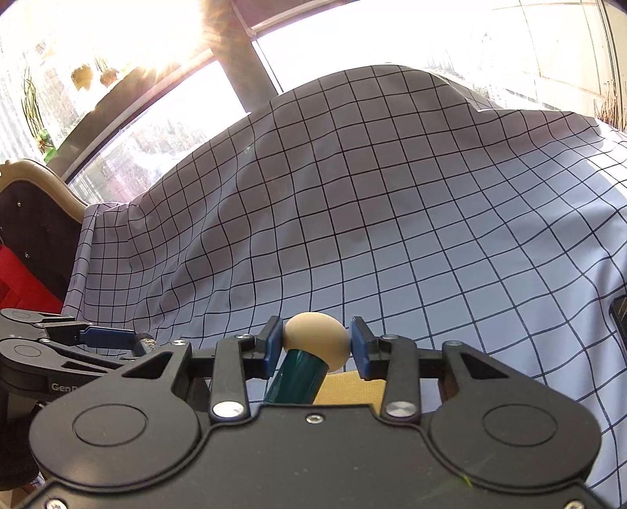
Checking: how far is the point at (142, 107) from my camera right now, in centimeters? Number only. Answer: 53.3
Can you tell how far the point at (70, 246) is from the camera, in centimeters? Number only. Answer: 50.0
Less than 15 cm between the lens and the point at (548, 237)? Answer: No.
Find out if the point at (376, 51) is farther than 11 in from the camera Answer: Yes.
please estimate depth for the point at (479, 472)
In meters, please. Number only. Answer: 0.034
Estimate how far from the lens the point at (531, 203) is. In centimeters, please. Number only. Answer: 26.1
